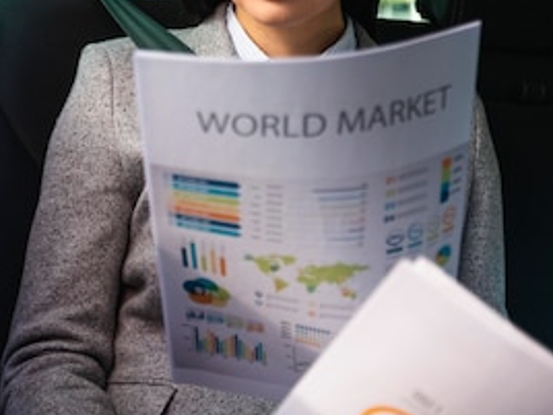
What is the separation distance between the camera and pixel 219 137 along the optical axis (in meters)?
0.83

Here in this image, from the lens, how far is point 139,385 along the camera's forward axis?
115cm

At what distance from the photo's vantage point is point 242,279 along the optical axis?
90 centimetres

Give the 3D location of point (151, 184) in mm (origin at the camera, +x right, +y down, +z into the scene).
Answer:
(-97, -18, 874)

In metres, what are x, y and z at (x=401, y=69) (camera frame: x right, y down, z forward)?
(0.09, -0.10, 0.81)

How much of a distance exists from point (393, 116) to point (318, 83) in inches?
3.0

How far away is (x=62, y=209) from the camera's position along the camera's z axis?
1152mm

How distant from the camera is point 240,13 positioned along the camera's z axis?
1313 mm

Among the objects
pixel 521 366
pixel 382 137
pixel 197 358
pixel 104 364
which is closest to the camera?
pixel 521 366

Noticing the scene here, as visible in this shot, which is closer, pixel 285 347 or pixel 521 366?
pixel 521 366

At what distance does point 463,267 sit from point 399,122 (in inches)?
19.0

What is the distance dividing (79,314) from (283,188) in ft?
1.22

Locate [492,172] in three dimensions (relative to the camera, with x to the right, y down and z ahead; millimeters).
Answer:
(253, -42, 1335)

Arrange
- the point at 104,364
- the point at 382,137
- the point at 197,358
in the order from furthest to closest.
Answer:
1. the point at 104,364
2. the point at 197,358
3. the point at 382,137

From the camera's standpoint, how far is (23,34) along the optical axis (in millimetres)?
1500

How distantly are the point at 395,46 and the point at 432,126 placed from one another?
0.09 meters

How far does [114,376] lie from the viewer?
1168 millimetres

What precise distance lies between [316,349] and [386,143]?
0.20 m

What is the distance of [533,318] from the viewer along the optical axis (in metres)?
1.72

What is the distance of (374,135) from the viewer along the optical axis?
83 cm

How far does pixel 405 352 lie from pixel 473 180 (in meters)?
0.73

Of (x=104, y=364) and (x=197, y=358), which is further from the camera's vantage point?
(x=104, y=364)
